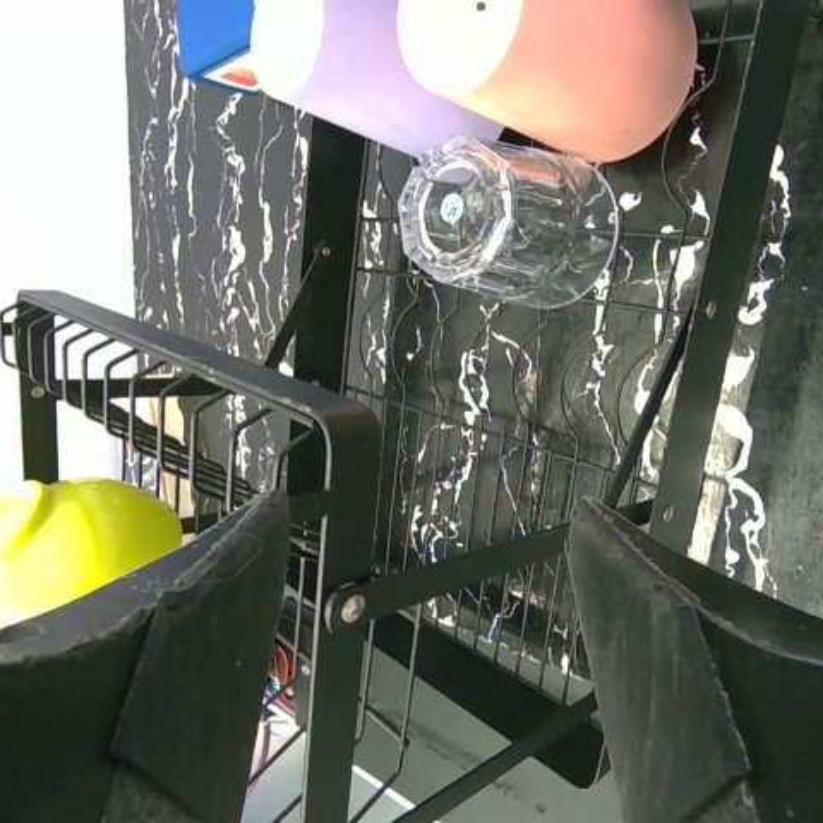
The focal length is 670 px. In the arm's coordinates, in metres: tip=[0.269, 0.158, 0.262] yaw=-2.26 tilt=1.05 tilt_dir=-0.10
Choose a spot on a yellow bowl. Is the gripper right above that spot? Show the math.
Yellow bowl: pixel (40, 547)
Going straight down, the gripper lands at: (781, 432)
Offset right in the picture ≈ -0.220 m
Offset up in the picture ≈ -0.045 m
Picture right, in the arm's axes = (cos(yaw), sin(yaw)) = (cos(-2.26), sin(-2.26)) = (-0.636, -0.772)
Picture up, in the arm's axes = (-sin(yaw), cos(yaw)) = (0.772, -0.636)
Move = offset right × picture right + offset up × picture up = -0.220 × (-0.636, -0.772) + (-0.045) × (0.772, -0.636) = (0.105, 0.198) m
Target = tip + move = (0.269, 0.158) + (0.105, 0.198) = (0.374, 0.356) m
Length of the move = √(0.105² + 0.198²) = 0.224 m
Lined up (within 0.02 m)? 0.224 ≥ 0.02, so no
